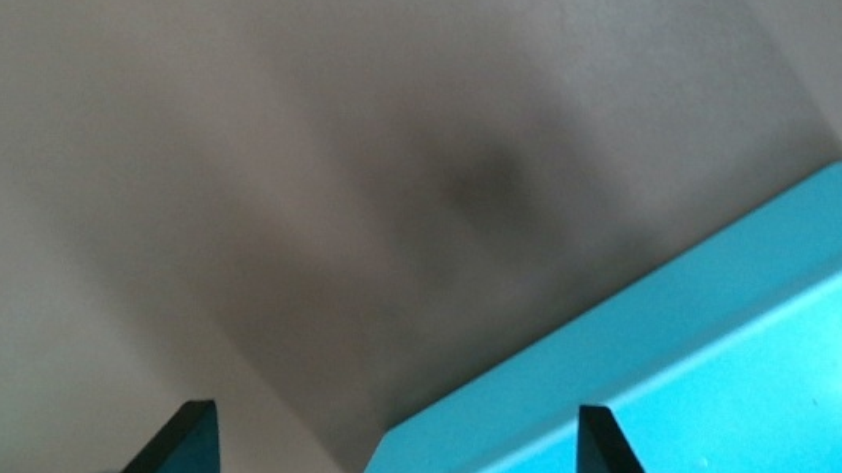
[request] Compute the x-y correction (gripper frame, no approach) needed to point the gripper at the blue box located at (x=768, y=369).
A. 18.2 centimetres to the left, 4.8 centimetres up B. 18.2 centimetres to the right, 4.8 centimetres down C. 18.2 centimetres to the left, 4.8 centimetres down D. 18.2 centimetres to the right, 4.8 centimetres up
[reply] B. 18.2 centimetres to the right, 4.8 centimetres down
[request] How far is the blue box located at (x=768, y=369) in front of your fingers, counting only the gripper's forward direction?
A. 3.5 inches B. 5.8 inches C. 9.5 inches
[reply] B. 5.8 inches
